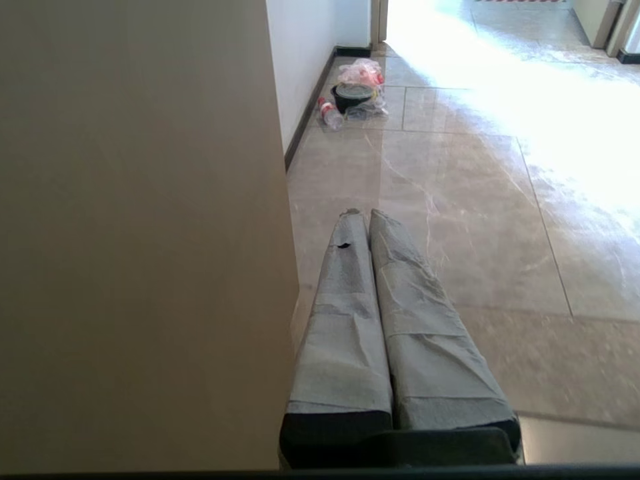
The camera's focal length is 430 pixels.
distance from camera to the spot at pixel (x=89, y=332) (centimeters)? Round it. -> ~23 cm
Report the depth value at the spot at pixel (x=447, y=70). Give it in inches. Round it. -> ~79 in
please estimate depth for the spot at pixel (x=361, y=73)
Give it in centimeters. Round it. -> ~177 cm
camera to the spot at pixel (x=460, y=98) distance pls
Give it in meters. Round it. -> ~1.78 m
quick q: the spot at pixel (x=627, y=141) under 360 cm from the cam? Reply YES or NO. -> YES
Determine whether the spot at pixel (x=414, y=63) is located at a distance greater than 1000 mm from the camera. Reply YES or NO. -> YES
